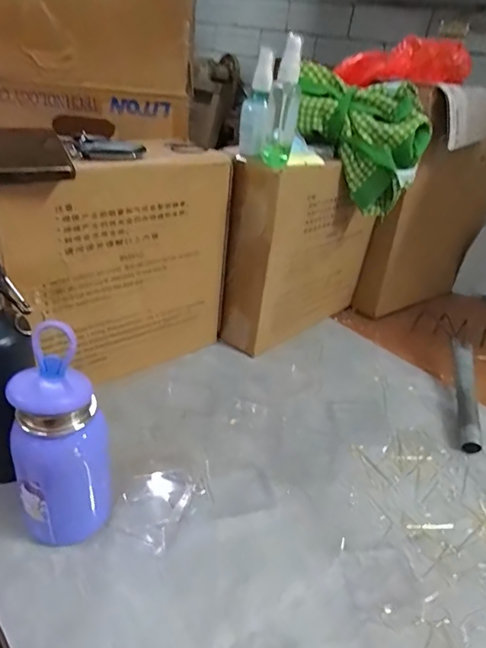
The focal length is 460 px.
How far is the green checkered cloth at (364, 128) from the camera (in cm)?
63.4
